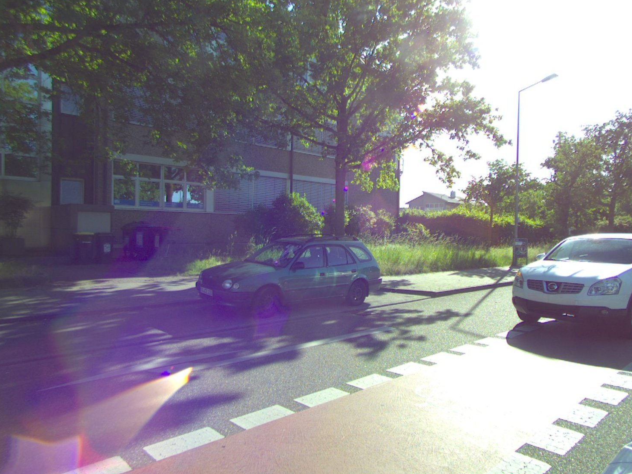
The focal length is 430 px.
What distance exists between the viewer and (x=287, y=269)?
8.06m

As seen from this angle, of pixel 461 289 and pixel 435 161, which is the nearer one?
pixel 461 289

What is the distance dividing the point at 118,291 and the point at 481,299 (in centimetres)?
838

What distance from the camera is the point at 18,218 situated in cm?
1392

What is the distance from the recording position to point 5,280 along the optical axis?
339 inches

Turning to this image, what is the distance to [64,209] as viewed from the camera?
16.9 metres

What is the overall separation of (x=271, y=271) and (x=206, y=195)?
14.9 m

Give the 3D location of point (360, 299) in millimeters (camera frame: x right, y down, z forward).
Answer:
(956, 1323, 9423)

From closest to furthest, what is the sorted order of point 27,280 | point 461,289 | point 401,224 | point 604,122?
point 27,280 → point 461,289 → point 401,224 → point 604,122

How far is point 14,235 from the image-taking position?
15782 millimetres

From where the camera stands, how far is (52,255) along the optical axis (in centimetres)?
1390

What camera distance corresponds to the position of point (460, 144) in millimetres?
19506

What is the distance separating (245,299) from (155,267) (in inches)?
256

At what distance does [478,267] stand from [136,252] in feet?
45.6

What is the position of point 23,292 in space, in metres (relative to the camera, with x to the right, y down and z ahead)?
(-5.88, 1.07, 8.32)

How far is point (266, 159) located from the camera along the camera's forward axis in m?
24.0

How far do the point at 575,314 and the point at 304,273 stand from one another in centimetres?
448

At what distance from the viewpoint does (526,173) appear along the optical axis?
953 inches

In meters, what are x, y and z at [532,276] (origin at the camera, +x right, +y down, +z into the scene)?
(3.64, 0.64, 7.41)

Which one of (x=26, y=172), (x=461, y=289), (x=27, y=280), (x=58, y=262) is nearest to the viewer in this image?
(x=27, y=280)

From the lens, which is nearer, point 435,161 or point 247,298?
point 247,298

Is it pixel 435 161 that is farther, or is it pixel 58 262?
pixel 435 161

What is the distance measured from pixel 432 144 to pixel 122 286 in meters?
14.1
